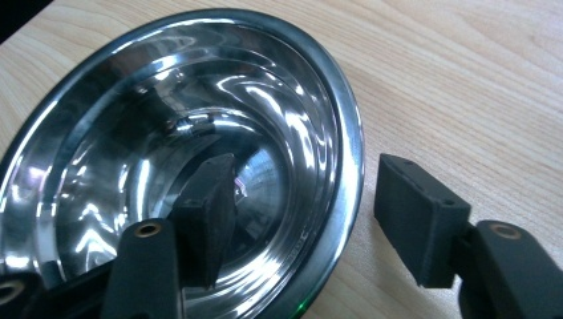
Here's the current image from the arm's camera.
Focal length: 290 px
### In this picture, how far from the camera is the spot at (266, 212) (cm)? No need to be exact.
13

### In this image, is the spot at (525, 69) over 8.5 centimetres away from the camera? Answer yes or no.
Yes.

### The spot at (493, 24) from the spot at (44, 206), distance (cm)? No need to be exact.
22

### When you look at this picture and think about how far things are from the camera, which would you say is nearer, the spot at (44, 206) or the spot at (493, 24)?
spot at (44, 206)

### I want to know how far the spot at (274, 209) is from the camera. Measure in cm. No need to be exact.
12

